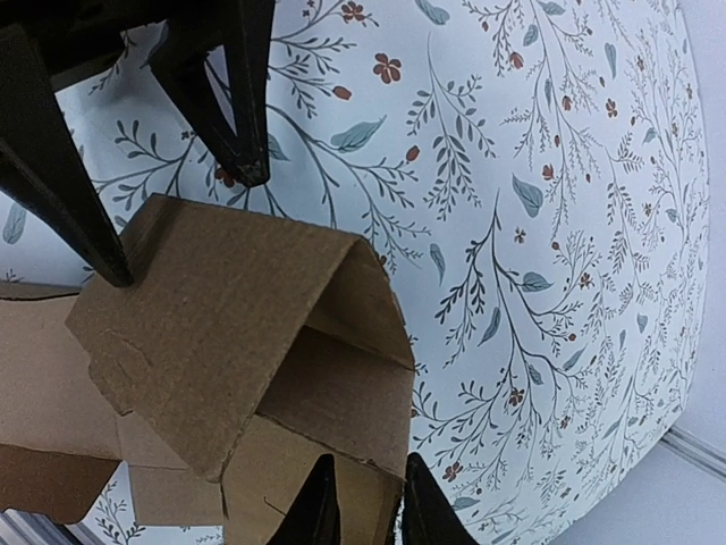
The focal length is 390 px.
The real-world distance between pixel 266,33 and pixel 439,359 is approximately 20cm.
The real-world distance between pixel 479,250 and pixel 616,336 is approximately 20cm.
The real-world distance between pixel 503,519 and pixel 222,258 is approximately 38cm.
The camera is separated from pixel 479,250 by 23cm.
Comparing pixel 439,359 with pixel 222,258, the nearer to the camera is pixel 222,258.
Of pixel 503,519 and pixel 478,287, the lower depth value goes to pixel 478,287.
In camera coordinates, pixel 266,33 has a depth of 11cm.
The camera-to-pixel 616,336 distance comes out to 31cm.
